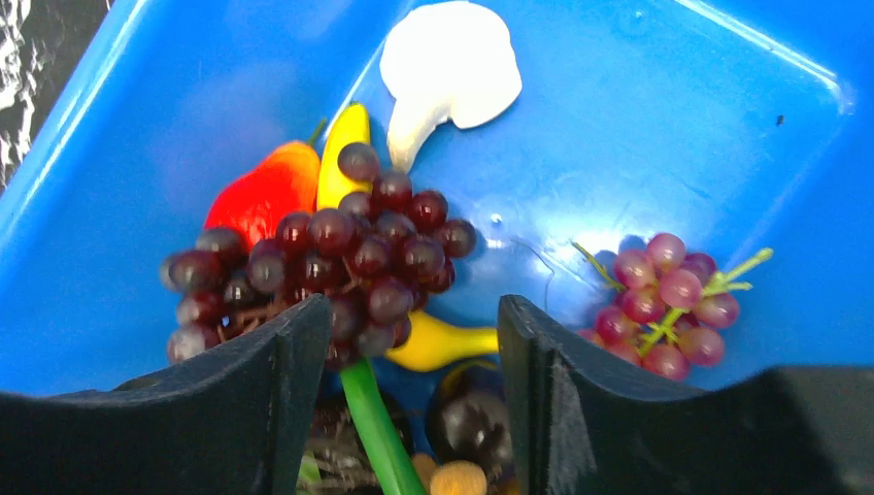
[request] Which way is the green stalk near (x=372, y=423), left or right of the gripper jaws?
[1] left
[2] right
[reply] 1
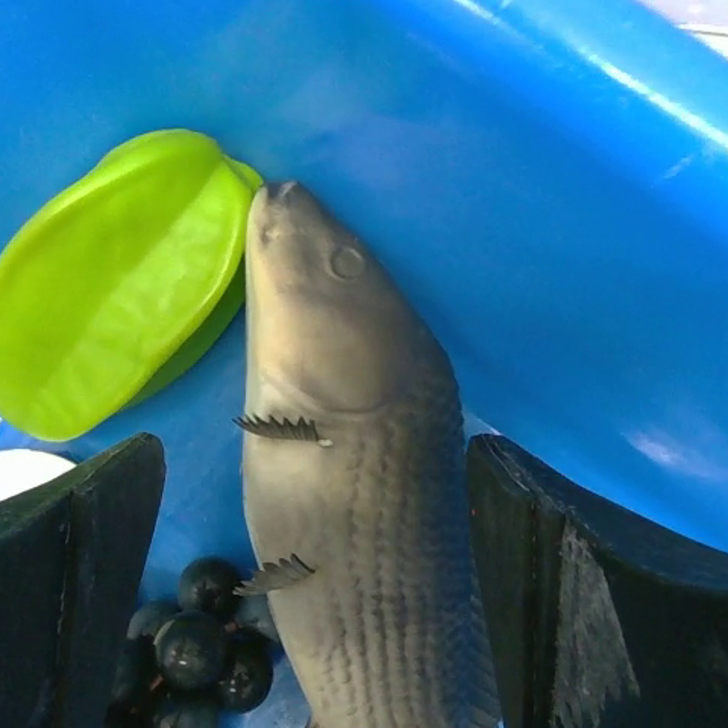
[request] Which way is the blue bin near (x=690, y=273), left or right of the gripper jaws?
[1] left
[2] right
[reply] 2
